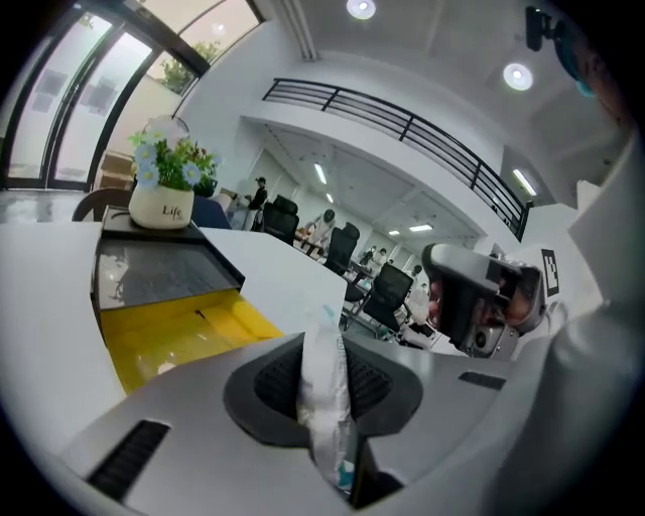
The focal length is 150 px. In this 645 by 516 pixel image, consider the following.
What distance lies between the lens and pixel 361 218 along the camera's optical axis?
526.3cm

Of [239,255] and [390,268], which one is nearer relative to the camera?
[239,255]

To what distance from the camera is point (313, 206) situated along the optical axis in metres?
5.395

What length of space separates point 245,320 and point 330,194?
5.290 meters

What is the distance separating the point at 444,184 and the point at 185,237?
9.734ft

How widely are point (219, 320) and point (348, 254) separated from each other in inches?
70.02

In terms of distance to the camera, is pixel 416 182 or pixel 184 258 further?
pixel 416 182

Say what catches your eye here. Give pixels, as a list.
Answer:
- crumpled white wrapper (325, 397)

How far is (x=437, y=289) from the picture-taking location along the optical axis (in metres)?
0.148

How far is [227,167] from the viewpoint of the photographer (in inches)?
115.49

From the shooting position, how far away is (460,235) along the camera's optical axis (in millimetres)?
2977

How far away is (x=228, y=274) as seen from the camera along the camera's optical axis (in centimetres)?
23.8

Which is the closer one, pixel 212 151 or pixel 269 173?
pixel 212 151

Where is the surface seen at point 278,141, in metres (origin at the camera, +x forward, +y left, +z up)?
(3.728, 1.187, 3.408)

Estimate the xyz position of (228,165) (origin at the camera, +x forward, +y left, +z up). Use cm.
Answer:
(292.0, 212.7, 215.8)

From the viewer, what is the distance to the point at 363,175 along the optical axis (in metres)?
3.312

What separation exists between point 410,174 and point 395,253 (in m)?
3.859

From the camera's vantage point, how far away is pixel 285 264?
62.9cm
